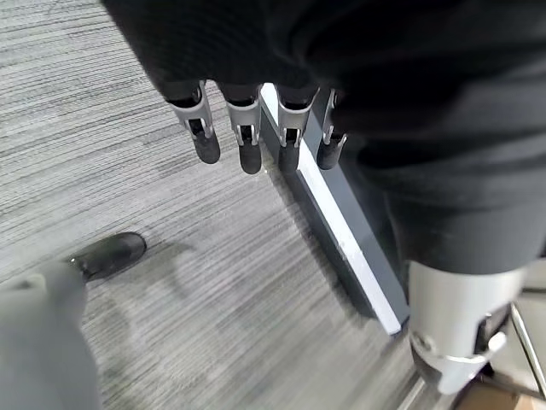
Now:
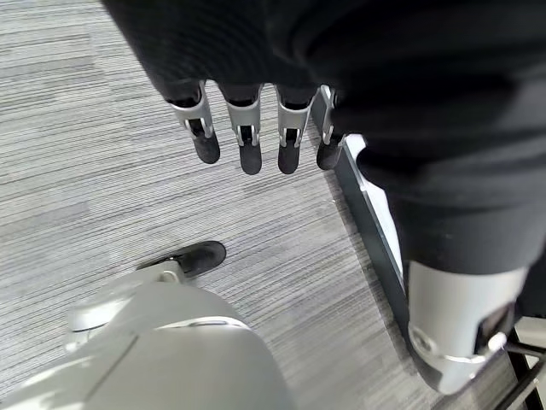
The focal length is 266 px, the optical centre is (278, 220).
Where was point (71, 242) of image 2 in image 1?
out of view
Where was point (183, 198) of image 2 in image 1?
[80, 187]
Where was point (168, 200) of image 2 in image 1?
[60, 191]
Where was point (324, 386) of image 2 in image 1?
[277, 358]
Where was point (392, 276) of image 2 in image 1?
[330, 240]
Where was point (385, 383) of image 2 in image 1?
[335, 342]
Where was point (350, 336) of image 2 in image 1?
[297, 305]
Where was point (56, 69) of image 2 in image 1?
out of view
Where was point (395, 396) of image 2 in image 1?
[346, 352]
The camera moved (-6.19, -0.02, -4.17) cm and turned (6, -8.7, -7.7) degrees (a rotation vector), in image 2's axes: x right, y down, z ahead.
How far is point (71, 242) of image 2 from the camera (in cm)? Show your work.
Same point in image 1: out of view, so can't triangulate
Depth by eye ~ 49.0 cm
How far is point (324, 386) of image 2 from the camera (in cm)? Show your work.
Same point in image 1: (277, 358)
Lens distortion: small
Without the rotation = (277, 358) rotated by (-6, 8.7, 7.7) degrees = (297, 398)
Disparity in x = 297 - 324 = -27 px
Pixels from centre = 297 - 278 = 19 px
Depth = (focal length * move right - pixels from centre * move ahead) / disparity = (266 * (-6.19) - 19 * (-4.17)) / (-27) = (-1646.54 - (-79.23)) / (-27) = -1567.31 / (-27) = 58.0 cm
